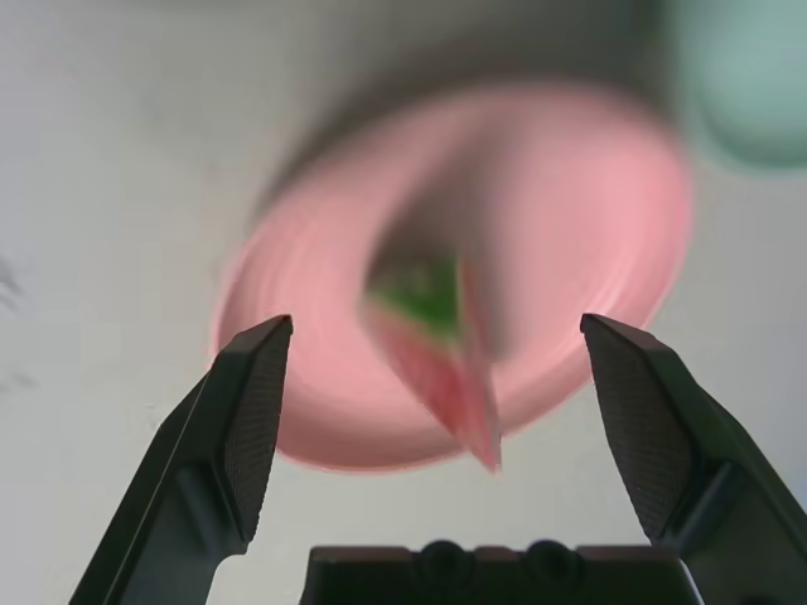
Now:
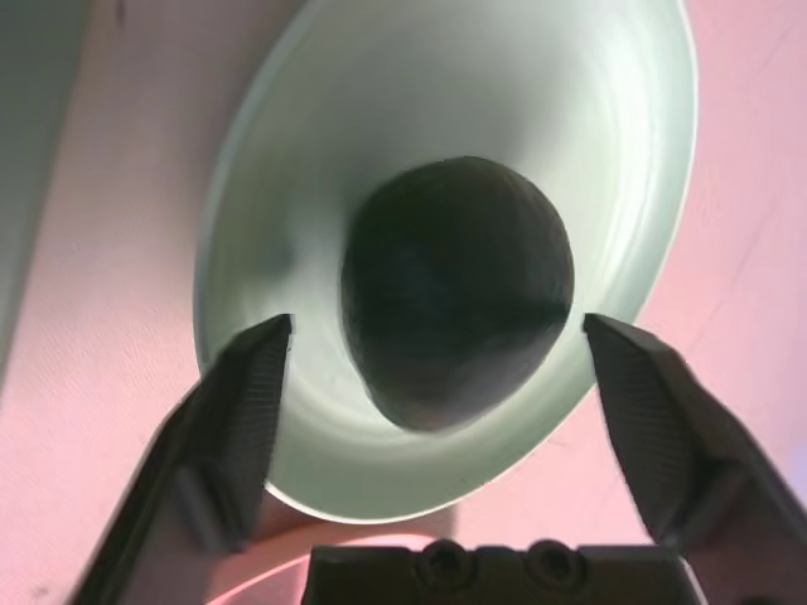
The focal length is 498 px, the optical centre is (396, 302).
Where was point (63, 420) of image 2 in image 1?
out of view
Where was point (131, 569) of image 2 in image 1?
on the gripper
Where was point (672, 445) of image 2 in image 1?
on the gripper
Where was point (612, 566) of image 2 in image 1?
on the gripper
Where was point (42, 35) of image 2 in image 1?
out of view
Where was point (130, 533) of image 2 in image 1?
on the gripper
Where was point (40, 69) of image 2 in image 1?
out of view
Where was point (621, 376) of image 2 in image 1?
on the gripper
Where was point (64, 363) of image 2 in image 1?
out of view
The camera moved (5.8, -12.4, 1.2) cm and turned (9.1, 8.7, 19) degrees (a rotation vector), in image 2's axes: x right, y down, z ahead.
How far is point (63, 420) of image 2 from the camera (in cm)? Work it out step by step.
Match in image 1: out of view, so can't triangulate
Depth by eye ~ 12.3 cm
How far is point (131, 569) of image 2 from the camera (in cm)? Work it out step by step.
Match in image 1: it moves with the camera, so can't triangulate
Depth by eye ~ 6.2 cm
